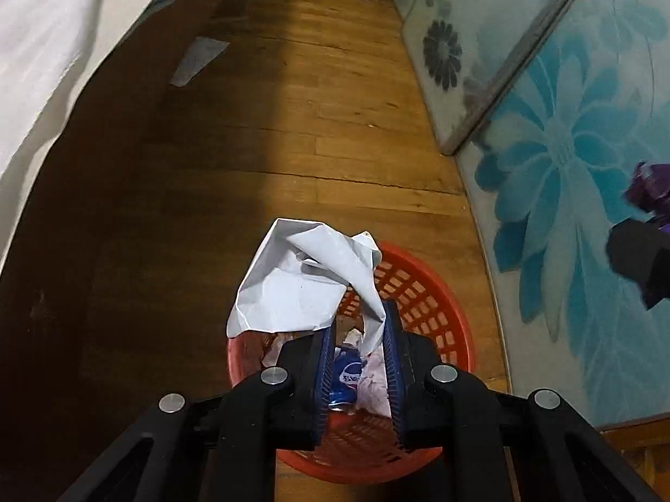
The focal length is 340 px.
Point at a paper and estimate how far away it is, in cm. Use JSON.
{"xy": [303, 266], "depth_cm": 11.8}
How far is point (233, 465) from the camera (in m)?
0.05
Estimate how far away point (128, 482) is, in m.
0.04
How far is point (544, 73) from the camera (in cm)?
57.1
